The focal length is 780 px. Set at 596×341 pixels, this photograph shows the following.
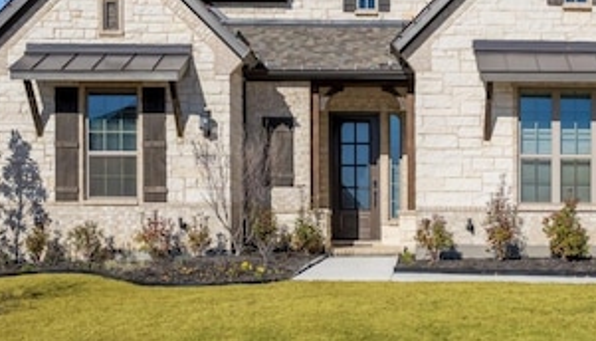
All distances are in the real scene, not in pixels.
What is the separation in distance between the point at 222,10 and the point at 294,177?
5.53 metres

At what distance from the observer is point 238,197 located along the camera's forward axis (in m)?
17.4

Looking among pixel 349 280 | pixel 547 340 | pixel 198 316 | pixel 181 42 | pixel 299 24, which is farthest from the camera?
pixel 299 24

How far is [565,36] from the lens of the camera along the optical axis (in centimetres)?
1555

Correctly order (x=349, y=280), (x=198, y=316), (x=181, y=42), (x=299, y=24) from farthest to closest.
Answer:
1. (x=299, y=24)
2. (x=181, y=42)
3. (x=349, y=280)
4. (x=198, y=316)

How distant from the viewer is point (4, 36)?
17357mm

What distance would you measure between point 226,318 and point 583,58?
28.8ft

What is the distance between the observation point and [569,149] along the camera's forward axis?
15.7 meters

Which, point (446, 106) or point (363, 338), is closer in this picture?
point (363, 338)

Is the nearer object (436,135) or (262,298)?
(262,298)

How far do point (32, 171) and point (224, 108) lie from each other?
13.9ft

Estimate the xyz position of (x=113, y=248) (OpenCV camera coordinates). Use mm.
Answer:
(-3808, 1603, 17251)

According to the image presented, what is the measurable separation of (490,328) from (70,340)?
5423mm

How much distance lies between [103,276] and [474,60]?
8.21 metres

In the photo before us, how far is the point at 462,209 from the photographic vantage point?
15832 millimetres

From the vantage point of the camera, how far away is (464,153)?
15745 millimetres

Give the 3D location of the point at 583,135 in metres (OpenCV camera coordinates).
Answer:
(5.93, -0.70, 15.64)

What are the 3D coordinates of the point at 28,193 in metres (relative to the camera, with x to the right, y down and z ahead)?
(-5.61, 0.43, 17.46)

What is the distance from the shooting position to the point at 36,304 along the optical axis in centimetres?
1289

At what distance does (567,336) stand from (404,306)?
2.45 m

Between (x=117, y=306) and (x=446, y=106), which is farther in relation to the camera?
(x=446, y=106)

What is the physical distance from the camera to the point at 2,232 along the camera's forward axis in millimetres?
17600

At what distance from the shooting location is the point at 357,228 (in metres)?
18.9
